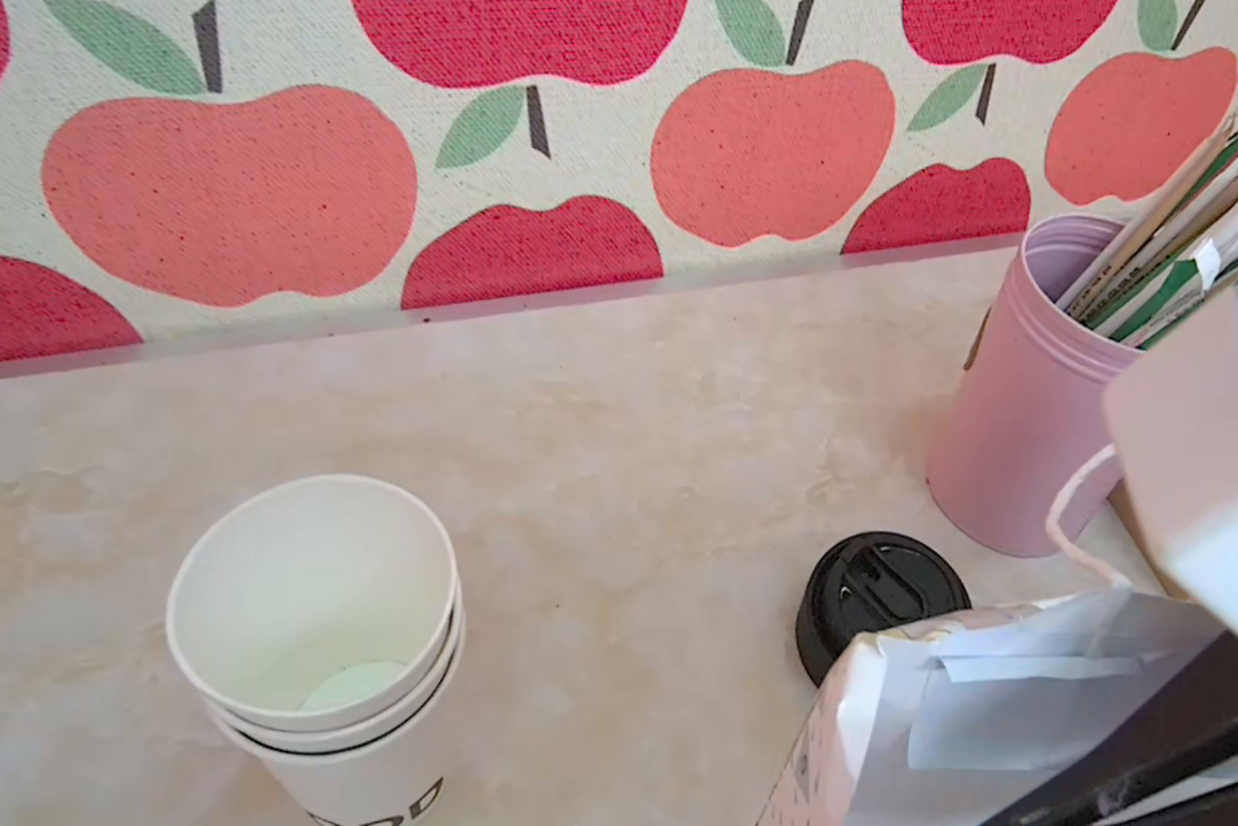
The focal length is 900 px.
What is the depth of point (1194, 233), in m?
0.45
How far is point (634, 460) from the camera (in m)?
0.54
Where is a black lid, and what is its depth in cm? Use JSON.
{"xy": [881, 582], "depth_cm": 46.5}
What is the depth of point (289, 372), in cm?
53.8
